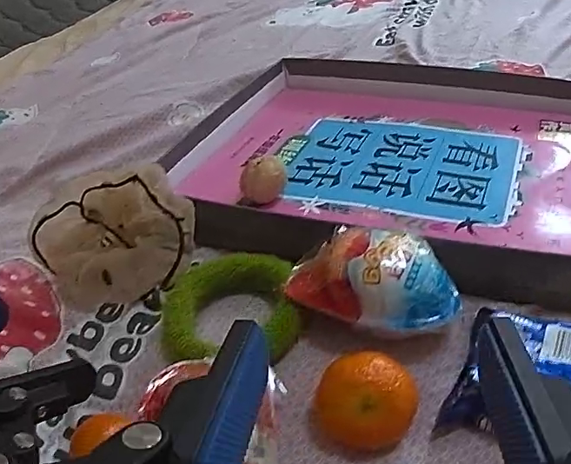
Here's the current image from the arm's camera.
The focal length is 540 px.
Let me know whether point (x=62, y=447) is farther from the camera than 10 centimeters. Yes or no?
yes
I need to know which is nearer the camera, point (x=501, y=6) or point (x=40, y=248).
Point (x=40, y=248), I think.
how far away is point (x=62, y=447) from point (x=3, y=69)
Straight line: 65.1 centimeters.
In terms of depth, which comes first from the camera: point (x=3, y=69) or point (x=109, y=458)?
It's point (x=109, y=458).
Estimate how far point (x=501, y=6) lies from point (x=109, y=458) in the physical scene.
Just about 68.9 centimeters.
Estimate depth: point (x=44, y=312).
Its depth is about 29.5 centimeters.
